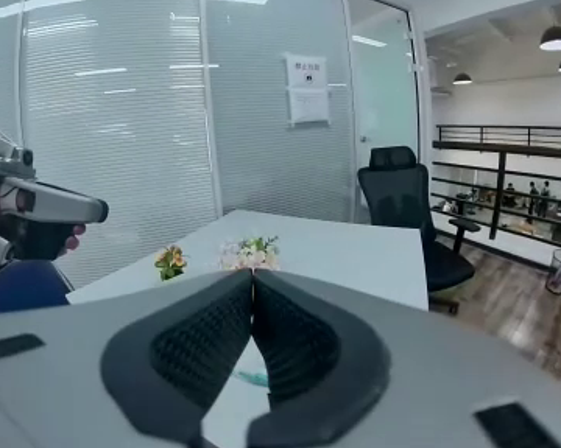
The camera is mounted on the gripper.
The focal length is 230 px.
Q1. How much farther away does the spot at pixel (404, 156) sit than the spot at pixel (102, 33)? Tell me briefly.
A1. Close to 85 centimetres.

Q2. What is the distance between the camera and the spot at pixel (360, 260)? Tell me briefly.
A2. Estimated at 88 centimetres.

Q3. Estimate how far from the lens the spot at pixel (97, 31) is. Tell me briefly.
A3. Looks like 75 centimetres.

